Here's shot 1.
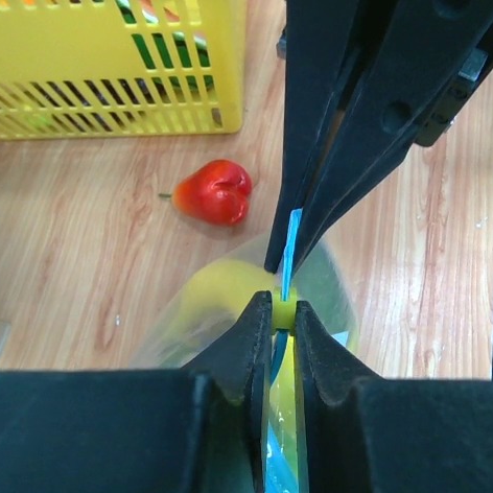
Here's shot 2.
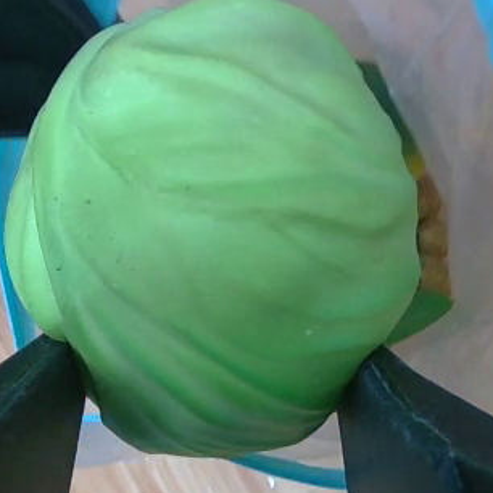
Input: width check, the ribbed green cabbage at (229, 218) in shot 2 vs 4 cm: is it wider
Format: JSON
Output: {"value": true}
